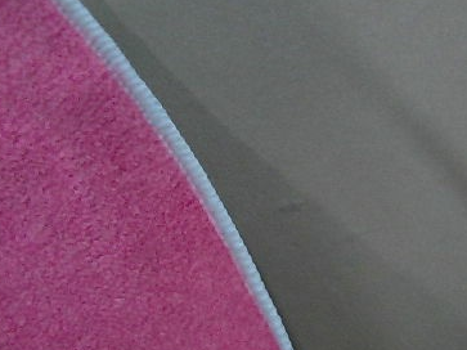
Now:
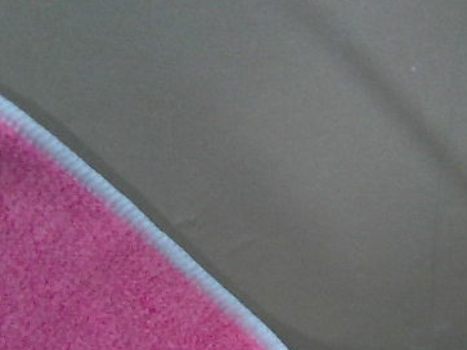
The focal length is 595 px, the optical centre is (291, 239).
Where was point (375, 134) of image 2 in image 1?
out of view
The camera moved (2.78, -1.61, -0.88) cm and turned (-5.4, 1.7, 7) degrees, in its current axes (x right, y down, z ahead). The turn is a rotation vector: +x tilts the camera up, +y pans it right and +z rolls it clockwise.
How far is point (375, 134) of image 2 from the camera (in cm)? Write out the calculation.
Match in image 1: out of view, so can't triangulate
Estimated depth ≈ 19.5 cm
